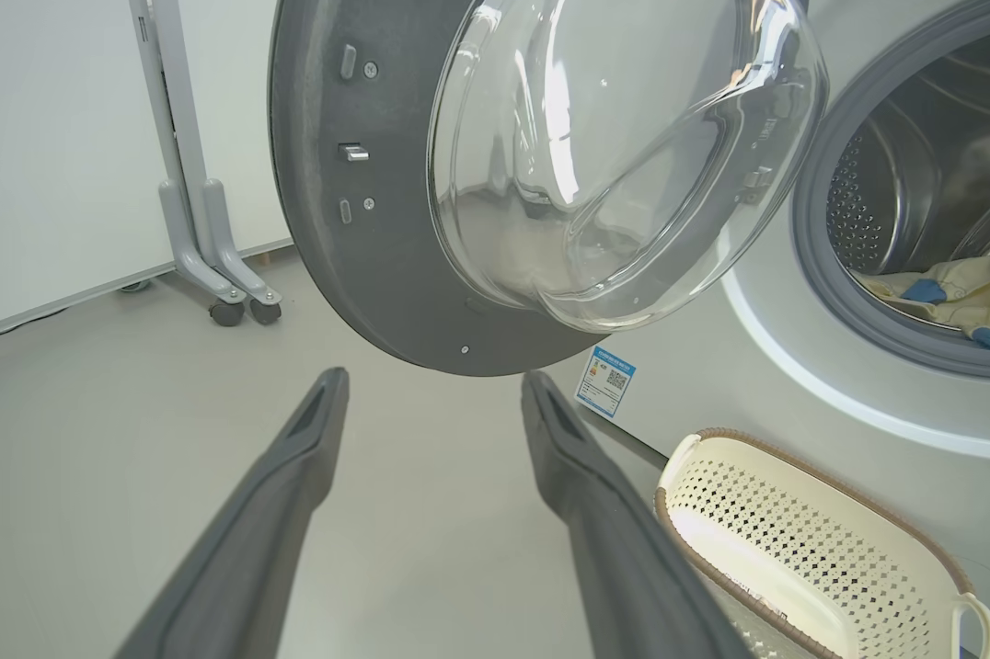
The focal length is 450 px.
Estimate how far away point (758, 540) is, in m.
0.558
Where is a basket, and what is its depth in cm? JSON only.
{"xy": [836, 584], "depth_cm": 50.2}
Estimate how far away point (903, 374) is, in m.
0.435
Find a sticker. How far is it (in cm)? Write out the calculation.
Location: (607, 375)
Endpoints: (584, 373), (624, 391)
Size in the image = sqrt((624 - 584)^2 + (391 - 373)^2) = 44 px
True size: about 6.4 cm
Depth = focal length * true size / size in the image = 450 * 6.4 / 44 = 65.5 cm
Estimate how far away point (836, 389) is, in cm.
48.0
